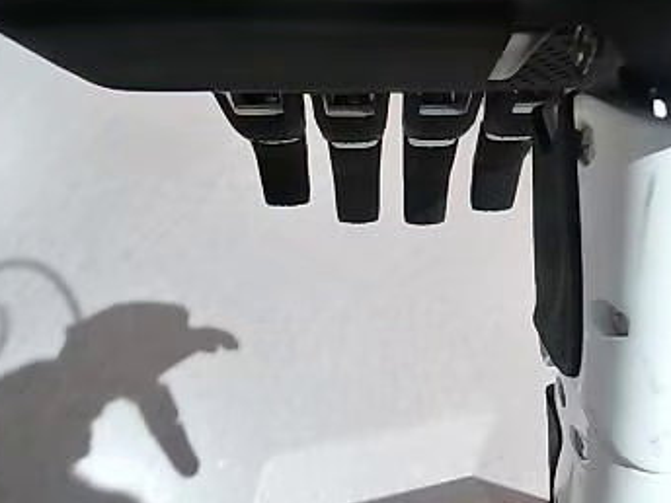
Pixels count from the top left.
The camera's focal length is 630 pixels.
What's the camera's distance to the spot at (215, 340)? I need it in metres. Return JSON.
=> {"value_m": 0.62}
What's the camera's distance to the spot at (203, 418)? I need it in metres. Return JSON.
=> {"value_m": 0.60}
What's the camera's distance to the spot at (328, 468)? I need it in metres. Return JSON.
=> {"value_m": 0.63}
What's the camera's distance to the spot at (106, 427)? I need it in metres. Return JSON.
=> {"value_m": 0.57}
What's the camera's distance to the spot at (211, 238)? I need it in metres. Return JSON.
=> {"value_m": 0.65}
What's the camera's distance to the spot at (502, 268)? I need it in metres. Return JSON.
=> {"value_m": 0.77}
